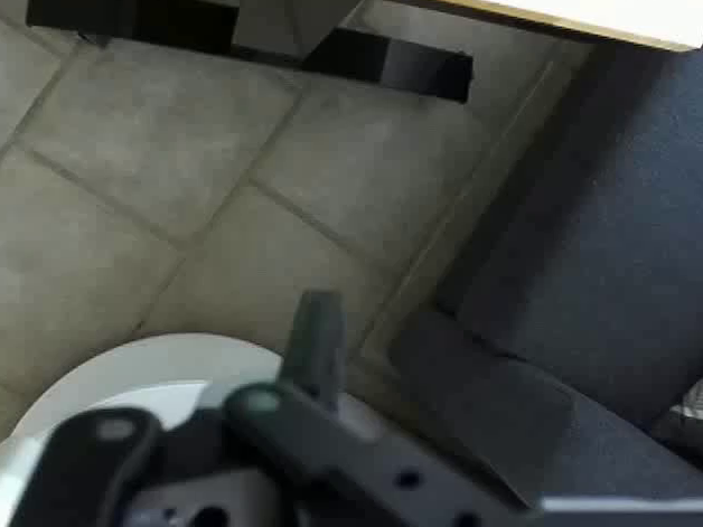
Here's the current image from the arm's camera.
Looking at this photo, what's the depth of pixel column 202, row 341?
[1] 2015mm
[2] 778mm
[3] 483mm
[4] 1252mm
[4]
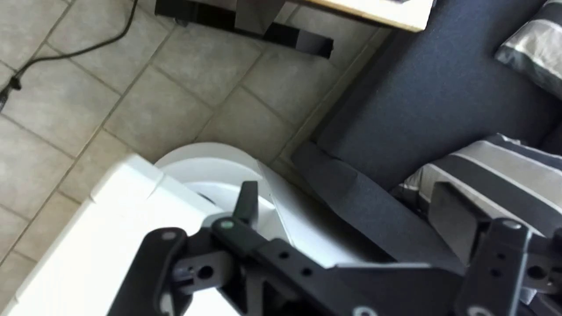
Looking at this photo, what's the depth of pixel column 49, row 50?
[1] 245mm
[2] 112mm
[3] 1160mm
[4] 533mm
[3]
